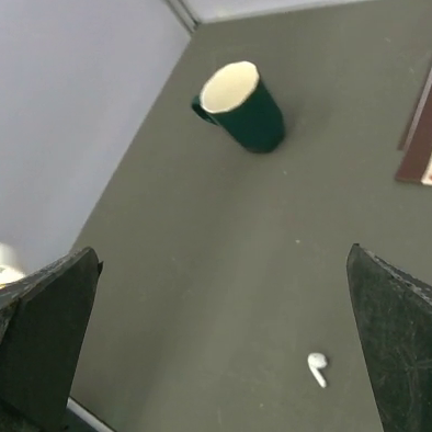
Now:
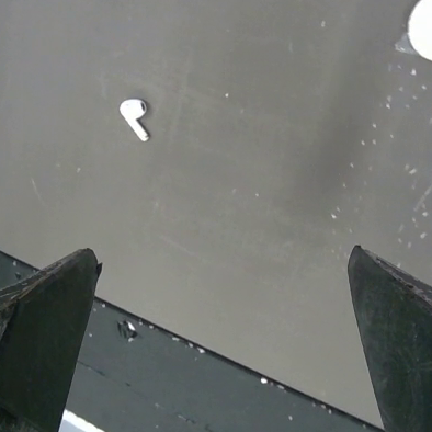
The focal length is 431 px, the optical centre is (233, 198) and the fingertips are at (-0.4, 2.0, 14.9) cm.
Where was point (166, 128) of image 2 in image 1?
[341, 378]
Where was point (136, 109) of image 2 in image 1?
[319, 360]
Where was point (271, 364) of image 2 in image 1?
out of view
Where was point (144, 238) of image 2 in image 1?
out of view
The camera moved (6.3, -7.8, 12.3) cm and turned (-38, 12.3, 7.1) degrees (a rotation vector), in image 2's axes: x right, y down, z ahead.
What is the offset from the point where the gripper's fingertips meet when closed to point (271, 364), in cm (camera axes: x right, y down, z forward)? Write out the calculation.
Same point in image 1: out of view, so can't triangulate
Estimated depth ≈ 32.1 cm
Right of the camera = (x - centre x) * depth / focal length = (271 - 233) * 32.1 / 431 = 2.8 cm
Down from the camera = (y - centre y) * depth / focal length = (364 - 198) * 32.1 / 431 = 12.4 cm
From the fingertips = (right, down, depth) - fingertips = (2.8, 12.4, 32.1) - (-0.4, 2.0, 14.9) = (3.2, 10.4, 17.2) cm
Between the fingers? no
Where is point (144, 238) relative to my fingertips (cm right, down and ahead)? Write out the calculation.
Same point in image 1: out of view, so can't triangulate
Estimated depth ≈ 34.3 cm
Right of the camera = (x - centre x) * depth / focal length = (144 - 233) * 34.3 / 431 = -7.1 cm
Down from the camera = (y - centre y) * depth / focal length = (238 - 198) * 34.3 / 431 = 3.2 cm
From the fingertips = (right, down, depth) - fingertips = (-7.1, 3.2, 34.3) - (-0.4, 2.0, 14.9) = (-6.7, 1.2, 19.4) cm
Between the fingers? no
